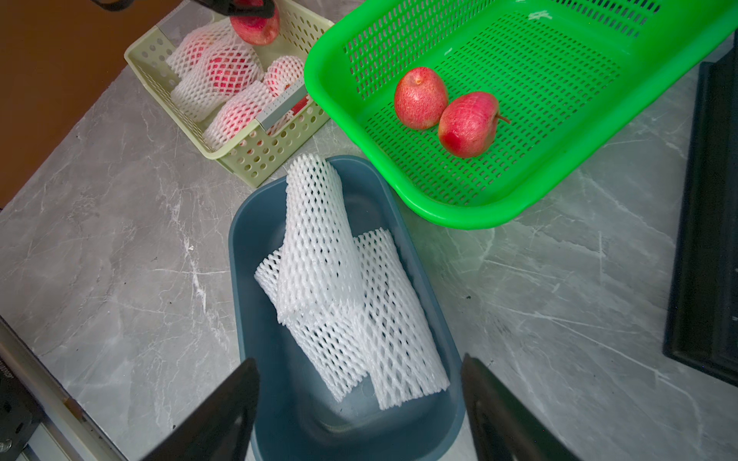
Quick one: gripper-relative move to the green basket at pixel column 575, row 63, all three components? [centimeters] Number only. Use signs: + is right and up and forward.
26.4, 11.2, 31.1
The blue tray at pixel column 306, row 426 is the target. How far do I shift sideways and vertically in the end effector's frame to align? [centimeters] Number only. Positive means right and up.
-5.2, -17.8
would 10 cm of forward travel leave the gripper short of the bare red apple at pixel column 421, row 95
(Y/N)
Y.
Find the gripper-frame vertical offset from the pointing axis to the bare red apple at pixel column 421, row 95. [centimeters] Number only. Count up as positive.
8.0
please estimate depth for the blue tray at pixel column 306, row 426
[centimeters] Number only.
24.2
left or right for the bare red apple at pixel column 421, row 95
right
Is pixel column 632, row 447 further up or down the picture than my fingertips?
Down.
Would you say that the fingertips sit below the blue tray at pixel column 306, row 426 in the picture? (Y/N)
N.
